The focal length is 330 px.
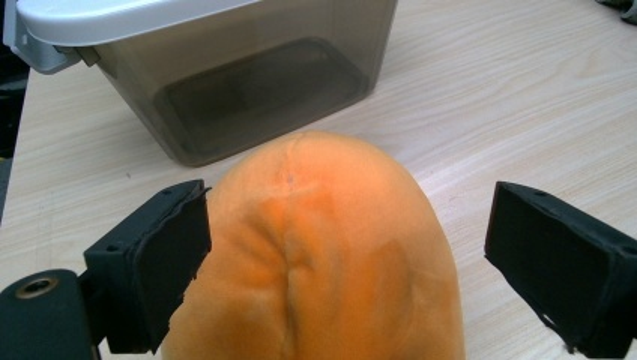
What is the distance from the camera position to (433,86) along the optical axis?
310mm

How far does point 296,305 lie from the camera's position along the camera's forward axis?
10.2 centimetres

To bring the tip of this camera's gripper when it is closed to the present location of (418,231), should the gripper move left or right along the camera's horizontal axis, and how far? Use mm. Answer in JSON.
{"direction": "right", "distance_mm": 29}

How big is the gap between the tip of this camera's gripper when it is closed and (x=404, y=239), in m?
0.026

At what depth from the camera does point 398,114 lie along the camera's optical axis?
289 millimetres

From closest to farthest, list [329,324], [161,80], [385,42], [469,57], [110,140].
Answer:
[329,324], [161,80], [385,42], [110,140], [469,57]

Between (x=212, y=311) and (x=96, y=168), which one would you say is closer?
(x=212, y=311)

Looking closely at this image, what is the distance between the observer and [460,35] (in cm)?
36.2

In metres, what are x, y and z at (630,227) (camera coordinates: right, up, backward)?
(0.209, -0.031, -0.217)

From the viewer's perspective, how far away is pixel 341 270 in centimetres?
10.5

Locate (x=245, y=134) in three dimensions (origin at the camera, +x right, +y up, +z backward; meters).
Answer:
(-0.057, 0.036, -0.255)

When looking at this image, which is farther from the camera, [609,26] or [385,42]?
[609,26]

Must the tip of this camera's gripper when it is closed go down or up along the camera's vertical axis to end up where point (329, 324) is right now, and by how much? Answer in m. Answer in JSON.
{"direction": "down", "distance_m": 0.037}

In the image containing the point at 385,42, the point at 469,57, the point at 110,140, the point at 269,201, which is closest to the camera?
the point at 269,201

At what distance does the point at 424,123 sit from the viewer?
282 mm

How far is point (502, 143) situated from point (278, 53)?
7.54 inches

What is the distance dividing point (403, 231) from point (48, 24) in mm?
174

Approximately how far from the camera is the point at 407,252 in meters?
0.117

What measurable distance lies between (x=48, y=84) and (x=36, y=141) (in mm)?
87

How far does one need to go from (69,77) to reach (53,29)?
9.95 inches

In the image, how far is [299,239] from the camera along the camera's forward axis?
10.9 centimetres

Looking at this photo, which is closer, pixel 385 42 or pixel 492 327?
pixel 492 327

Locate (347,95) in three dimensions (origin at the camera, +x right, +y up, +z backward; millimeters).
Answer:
(25, 74, -284)

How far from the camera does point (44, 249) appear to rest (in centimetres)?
22.5

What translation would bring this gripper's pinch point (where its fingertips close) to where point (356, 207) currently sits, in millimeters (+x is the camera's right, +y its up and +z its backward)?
(4, -2, -4)

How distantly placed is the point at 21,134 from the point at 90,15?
0.762 feet

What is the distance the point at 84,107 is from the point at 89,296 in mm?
324
